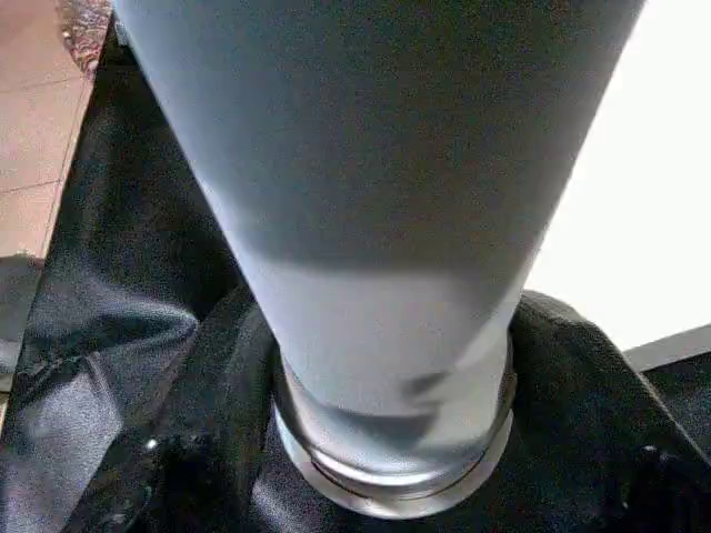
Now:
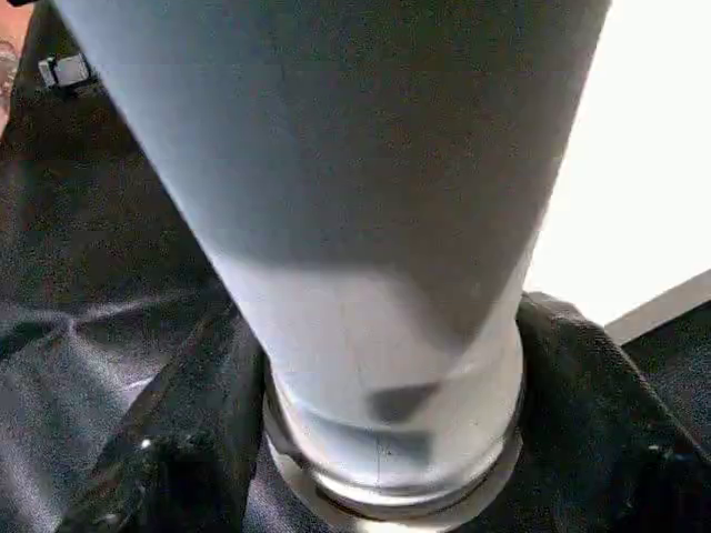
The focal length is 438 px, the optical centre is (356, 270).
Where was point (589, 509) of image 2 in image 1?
on the gripper
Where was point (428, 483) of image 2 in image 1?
moved
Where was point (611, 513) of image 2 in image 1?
on the gripper
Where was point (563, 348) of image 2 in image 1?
on the gripper
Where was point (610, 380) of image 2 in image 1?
on the gripper
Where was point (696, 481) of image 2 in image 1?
on the gripper
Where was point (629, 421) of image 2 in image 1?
on the gripper
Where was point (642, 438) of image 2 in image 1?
on the gripper
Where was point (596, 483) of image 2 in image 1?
on the gripper
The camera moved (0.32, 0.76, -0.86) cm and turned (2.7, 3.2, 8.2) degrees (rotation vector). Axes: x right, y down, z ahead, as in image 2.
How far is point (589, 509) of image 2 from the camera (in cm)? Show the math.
In image 1: it moves with the camera, so can't triangulate
Estimated depth ≈ 6.9 cm
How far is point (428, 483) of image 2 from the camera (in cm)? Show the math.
In image 1: it moved, so can't triangulate
Estimated depth ≈ 8.3 cm
